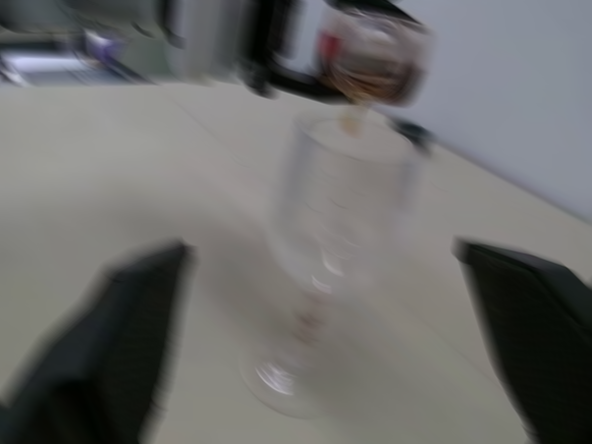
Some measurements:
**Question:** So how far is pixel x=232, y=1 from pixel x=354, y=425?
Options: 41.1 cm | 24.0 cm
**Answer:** 24.0 cm

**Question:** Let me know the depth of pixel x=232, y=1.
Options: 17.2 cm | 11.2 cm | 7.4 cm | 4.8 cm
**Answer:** 17.2 cm

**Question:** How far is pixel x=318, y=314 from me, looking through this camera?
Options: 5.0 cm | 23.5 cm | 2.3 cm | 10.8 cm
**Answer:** 23.5 cm

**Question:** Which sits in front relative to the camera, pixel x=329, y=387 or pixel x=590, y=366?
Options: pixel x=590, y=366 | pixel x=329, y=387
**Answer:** pixel x=590, y=366

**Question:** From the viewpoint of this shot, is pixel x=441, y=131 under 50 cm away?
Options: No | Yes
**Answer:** No

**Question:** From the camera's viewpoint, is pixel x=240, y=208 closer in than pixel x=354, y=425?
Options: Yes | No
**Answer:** No

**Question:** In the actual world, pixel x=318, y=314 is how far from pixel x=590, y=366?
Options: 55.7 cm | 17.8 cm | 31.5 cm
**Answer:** 17.8 cm

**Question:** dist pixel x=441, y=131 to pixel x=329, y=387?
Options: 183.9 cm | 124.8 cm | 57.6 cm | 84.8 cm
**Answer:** 57.6 cm

